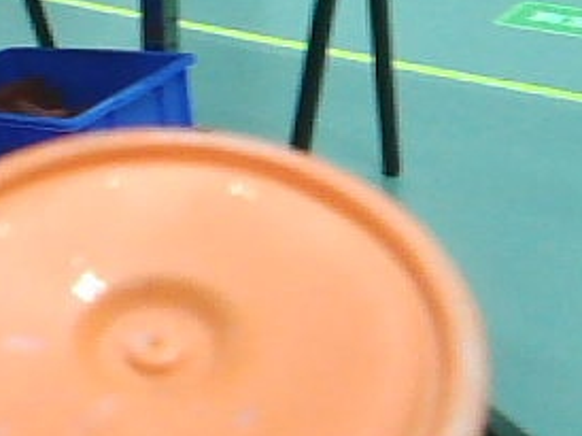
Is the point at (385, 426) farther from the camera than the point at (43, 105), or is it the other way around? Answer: The point at (43, 105)
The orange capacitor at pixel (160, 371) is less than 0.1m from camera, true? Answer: Yes
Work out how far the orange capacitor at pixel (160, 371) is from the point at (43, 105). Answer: 1.84m
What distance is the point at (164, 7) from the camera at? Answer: 1.78m
